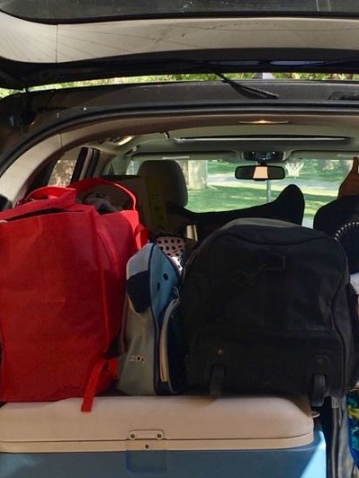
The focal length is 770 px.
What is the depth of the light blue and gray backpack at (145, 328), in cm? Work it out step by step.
Edges: (151, 242), (145, 397)
Actual size: about 34.9 cm
Size in the image = sqrt((151 - 145)^2 + (397 - 242)^2) = 155 px
Distance from the camera = focal length * actual size / size in the image = 770 * 34.9 / 155 = 173.4 cm
